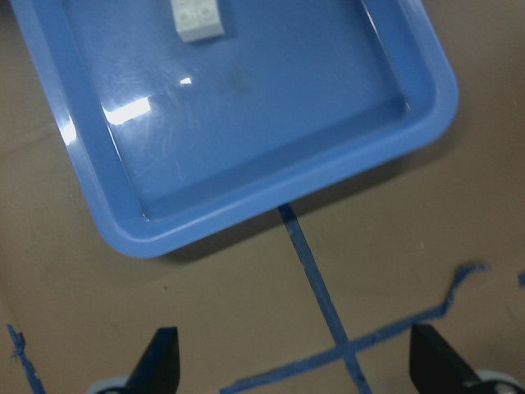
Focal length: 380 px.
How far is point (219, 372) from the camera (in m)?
0.291
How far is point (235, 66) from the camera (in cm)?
29.3
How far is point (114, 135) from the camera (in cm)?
30.0
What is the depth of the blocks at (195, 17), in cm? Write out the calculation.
Actual size ≈ 3.3 cm
Endpoints: (175, 22), (219, 13)
Size in pixels = √((219 - 175)² + (22 - 13)²) = 45 px
Depth = focal length × actual size / size in pixels = 380 × 3.3 / 45 = 27.9 cm
